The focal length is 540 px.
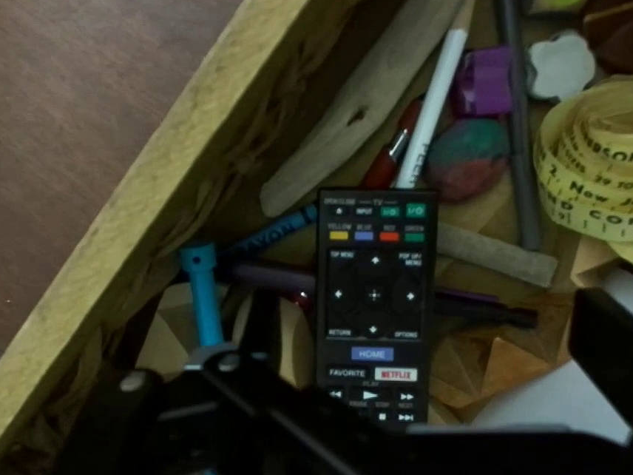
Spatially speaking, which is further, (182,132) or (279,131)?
(279,131)

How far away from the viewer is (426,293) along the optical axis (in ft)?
0.691

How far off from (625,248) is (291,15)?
0.156m

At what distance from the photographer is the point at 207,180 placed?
0.175 meters

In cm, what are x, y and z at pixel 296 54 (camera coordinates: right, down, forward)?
(-0.6, -5.7, 16.8)

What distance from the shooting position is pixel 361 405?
221 millimetres

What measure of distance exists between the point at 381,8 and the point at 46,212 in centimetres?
17.3

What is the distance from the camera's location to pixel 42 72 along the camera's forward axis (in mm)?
235

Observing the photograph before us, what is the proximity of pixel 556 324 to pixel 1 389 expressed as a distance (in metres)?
0.202

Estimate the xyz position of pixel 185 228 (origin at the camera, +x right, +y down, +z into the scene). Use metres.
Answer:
(-0.046, -0.003, 0.191)

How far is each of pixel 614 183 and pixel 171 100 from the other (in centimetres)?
18.1

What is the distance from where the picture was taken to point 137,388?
4.15 inches

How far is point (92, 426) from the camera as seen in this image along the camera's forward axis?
0.096 m

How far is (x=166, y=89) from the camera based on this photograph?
0.237 m

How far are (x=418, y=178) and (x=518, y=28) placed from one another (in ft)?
0.234

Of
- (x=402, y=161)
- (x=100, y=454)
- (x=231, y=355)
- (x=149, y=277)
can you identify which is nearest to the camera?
(x=100, y=454)

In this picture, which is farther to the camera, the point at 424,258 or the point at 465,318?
the point at 465,318

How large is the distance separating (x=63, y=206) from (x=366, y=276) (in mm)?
143

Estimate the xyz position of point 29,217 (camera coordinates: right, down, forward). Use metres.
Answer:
(-0.131, -0.009, 0.251)

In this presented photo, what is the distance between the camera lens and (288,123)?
23.2 cm

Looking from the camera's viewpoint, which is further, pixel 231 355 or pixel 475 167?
pixel 475 167

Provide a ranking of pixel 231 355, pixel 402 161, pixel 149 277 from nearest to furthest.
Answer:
pixel 231 355 → pixel 149 277 → pixel 402 161

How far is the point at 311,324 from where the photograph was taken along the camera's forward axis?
24.6 cm
